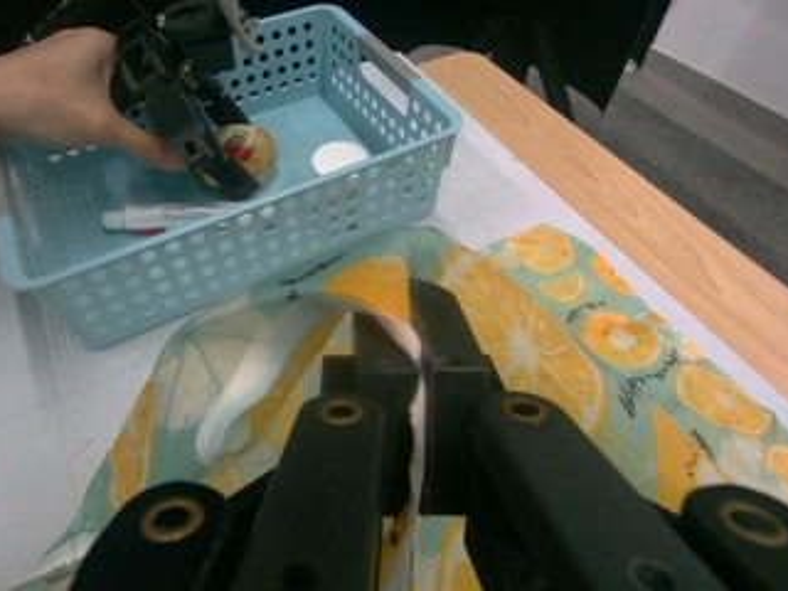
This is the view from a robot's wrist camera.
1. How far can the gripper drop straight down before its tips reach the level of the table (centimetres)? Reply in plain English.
The tips are 21.1 cm up.
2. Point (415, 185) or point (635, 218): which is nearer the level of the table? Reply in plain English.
It's point (635, 218).
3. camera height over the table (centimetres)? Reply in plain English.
It's 30.3 cm up.
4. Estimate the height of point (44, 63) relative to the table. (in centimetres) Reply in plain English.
It's 13.6 cm up.
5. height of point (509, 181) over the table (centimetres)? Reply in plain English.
Its height is 1.5 cm.
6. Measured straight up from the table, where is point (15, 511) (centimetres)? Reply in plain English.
Its height is 0.0 cm.
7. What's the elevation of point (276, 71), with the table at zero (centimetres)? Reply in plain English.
It's 4.8 cm up.
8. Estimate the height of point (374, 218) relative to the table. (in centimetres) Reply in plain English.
Its height is 3.6 cm.
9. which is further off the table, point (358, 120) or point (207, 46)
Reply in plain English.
It's point (207, 46).
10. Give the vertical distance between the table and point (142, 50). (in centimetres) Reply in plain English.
It's 13.4 cm up.
